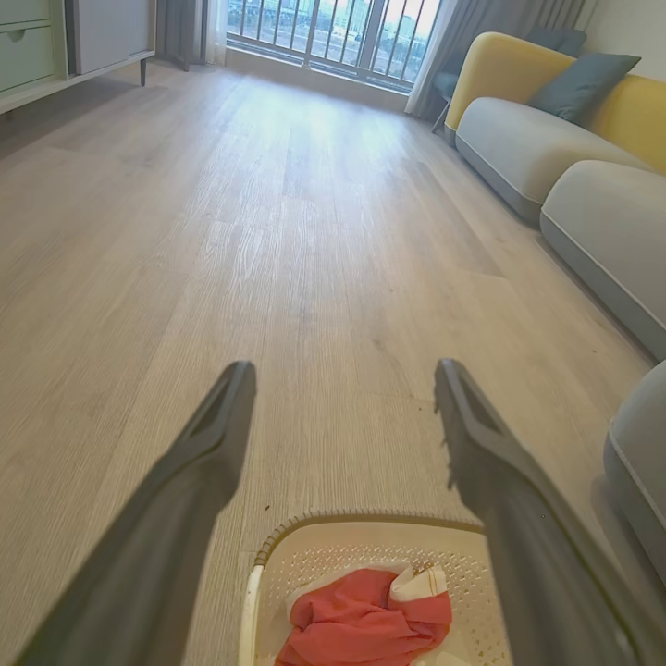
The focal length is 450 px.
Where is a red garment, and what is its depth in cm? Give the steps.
Position in the image: (354, 630)
Edges: (290, 617), (451, 617)
Size in pixels = 451 - 290 = 161 px
Actual size: about 17.0 cm
Distance = focal length * actual size / size in pixels = 450 * 17.0 / 161 = 47.5 cm
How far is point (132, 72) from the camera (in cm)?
254.8
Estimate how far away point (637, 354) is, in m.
1.24
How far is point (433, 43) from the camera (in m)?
3.54
